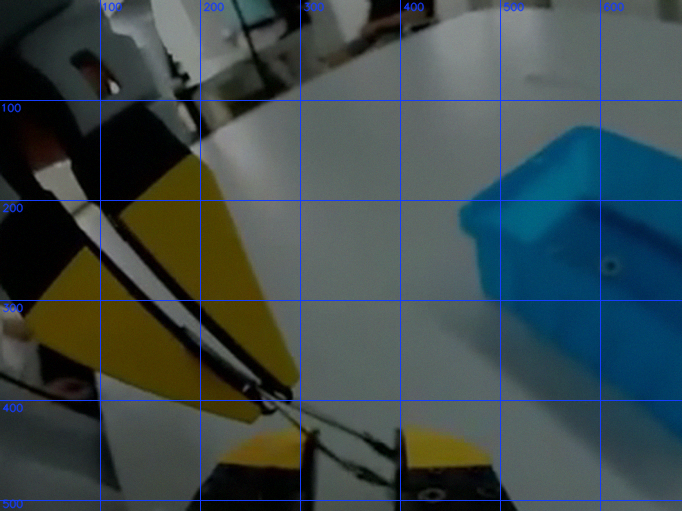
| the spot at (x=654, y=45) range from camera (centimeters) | 40.4 |
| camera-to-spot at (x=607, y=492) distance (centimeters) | 10.2 |
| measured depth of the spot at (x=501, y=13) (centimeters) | 79.7 |
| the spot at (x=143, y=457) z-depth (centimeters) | 18.7 |
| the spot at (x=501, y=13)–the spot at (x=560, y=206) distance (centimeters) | 89.3 |
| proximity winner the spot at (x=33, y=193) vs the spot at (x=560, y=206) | spot at (x=33, y=193) |
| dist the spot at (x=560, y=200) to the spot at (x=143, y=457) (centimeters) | 30.2 |
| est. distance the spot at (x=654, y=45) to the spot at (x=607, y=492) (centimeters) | 68.2 |
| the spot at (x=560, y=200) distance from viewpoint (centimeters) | 20.7 |
